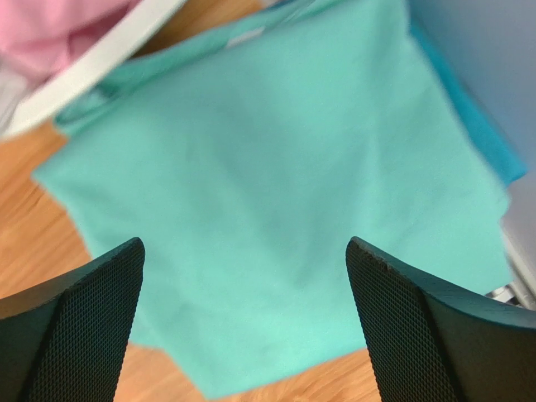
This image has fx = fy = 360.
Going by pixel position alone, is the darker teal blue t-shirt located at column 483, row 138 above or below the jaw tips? In the picture, the darker teal blue t-shirt located at column 483, row 138 is above the jaw tips.
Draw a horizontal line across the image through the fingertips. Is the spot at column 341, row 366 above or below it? The spot at column 341, row 366 appears below the fingertips in the image.
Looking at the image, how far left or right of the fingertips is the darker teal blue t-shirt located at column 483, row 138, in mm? That's 156 millimetres to the right.
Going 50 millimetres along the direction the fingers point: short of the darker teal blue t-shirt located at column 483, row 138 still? Yes.
